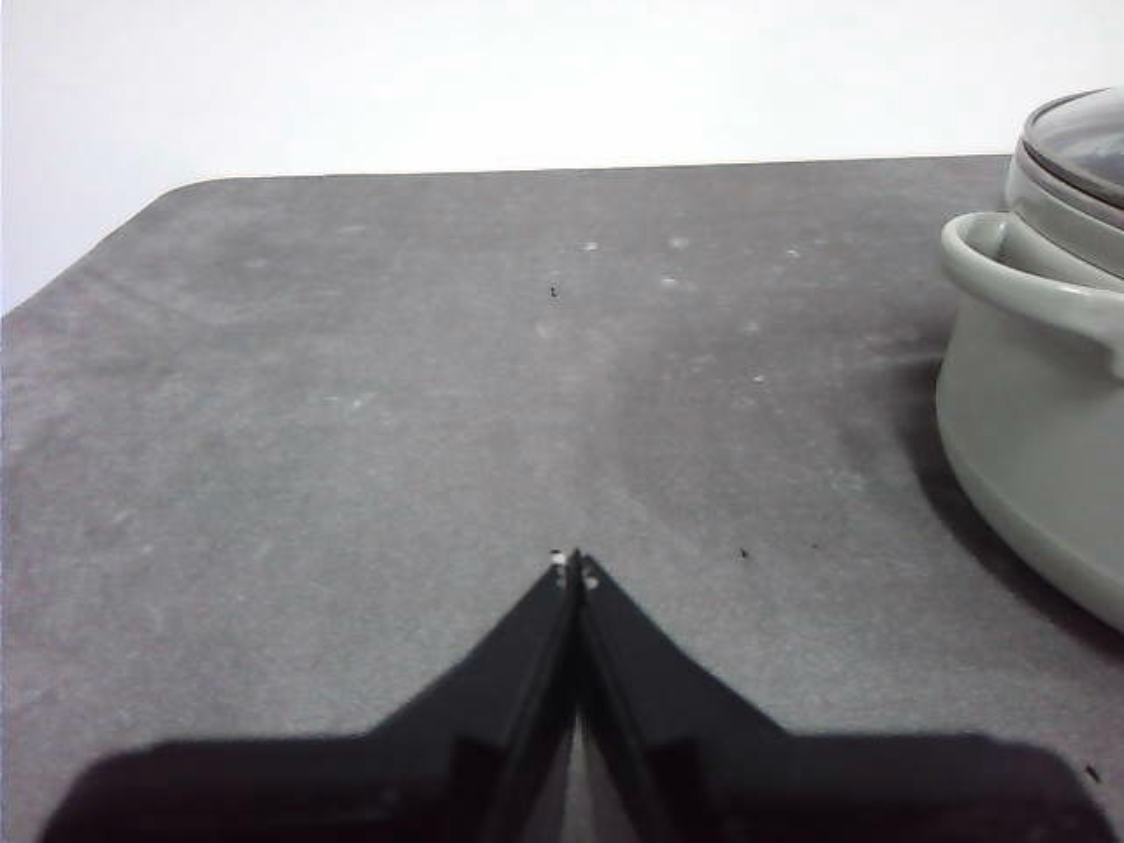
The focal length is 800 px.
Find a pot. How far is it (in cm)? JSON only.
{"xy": [1035, 438], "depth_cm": 25.9}
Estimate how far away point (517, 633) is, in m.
0.101
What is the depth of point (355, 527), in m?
0.330
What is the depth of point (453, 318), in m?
0.492
